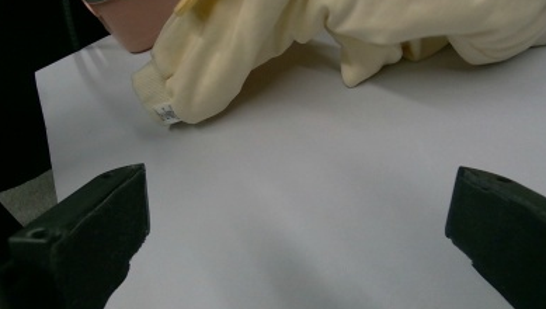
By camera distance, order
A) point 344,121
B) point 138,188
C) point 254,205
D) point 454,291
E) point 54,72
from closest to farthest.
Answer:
point 138,188, point 454,291, point 254,205, point 344,121, point 54,72

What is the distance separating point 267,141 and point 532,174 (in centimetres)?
15.6

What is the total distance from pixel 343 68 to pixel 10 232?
536 millimetres

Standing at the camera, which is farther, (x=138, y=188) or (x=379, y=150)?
(x=379, y=150)

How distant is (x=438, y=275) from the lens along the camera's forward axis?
140mm

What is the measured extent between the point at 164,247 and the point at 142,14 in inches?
12.55

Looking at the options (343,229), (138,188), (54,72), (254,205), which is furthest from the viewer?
(54,72)

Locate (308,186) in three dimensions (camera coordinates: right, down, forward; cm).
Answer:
(2.2, 2.0, 19.2)

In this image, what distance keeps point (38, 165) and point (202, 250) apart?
1281 millimetres

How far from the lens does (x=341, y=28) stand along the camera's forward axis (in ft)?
0.69

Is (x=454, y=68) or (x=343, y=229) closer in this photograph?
(x=343, y=229)

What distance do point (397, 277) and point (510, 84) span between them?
15.6cm

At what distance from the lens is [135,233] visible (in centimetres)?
7.7

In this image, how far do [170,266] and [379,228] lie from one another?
0.12 metres

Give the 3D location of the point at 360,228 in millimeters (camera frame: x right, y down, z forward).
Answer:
(46, 39, 165)

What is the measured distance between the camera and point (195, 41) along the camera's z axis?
0.23m

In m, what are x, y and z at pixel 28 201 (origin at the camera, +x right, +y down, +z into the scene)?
(-1.093, 0.211, 1.334)

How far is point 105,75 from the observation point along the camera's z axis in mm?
394

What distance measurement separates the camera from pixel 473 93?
0.683 ft

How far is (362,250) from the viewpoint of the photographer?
6.15 inches

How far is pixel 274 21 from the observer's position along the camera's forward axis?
21.3cm

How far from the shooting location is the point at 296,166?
0.20m
